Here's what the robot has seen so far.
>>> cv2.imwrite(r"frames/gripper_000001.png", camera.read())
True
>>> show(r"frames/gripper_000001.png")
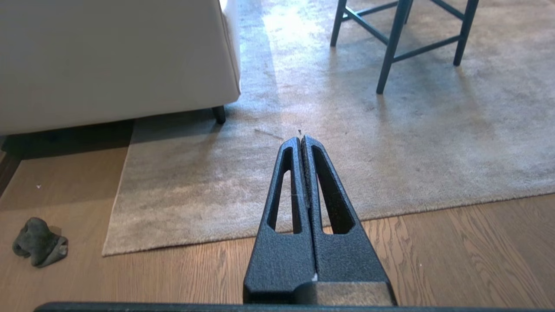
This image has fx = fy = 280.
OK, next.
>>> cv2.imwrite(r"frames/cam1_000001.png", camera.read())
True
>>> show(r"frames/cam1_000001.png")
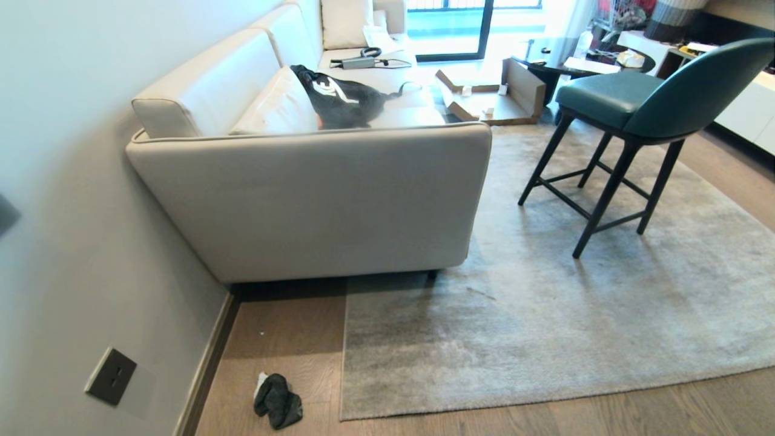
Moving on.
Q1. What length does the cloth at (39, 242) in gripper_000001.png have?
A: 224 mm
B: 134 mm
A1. B

